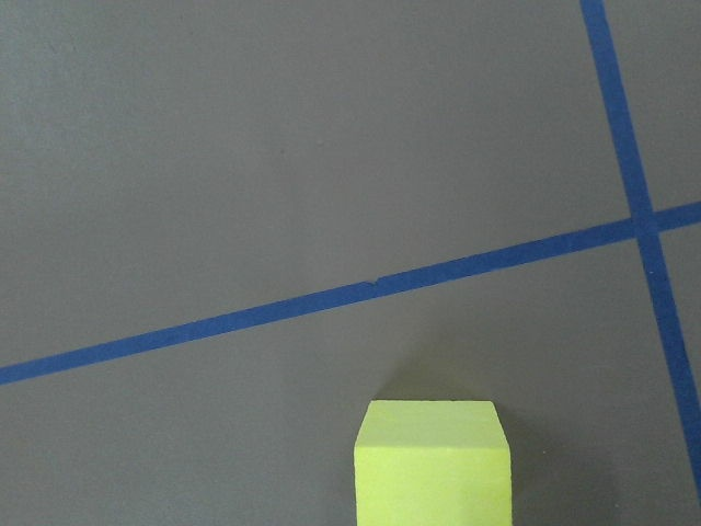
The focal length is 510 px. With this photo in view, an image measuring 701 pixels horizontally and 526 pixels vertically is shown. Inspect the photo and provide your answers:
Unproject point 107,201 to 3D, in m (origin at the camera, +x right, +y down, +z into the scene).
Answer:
(-0.136, -0.036, 0.286)

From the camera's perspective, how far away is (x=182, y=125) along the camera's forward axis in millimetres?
276

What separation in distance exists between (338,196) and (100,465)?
0.211 metres

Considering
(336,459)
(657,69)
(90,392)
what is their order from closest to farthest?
1. (657,69)
2. (336,459)
3. (90,392)

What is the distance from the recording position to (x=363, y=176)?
0.262m

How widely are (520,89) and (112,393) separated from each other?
0.277m

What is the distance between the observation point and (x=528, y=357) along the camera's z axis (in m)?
0.255

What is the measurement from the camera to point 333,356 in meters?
0.271

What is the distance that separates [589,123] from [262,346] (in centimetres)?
20.1

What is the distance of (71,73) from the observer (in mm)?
284

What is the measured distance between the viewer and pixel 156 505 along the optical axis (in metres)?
0.294

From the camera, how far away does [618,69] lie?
0.787 feet

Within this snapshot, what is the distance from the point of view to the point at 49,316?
11.69 inches

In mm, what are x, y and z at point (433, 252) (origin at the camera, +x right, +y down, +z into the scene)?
(42, -6, 259)

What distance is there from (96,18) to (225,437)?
244mm

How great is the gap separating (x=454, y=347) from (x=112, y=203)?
0.668ft

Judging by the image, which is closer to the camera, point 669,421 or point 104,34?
point 669,421

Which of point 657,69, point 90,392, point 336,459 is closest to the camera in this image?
point 657,69

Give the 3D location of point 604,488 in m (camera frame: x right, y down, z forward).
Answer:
(0.127, 0.112, 0.253)

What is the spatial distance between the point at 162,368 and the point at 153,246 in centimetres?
6.9

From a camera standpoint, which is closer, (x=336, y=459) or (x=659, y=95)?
(x=659, y=95)

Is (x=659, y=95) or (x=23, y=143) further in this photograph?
(x=23, y=143)

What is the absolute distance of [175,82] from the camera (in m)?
0.275
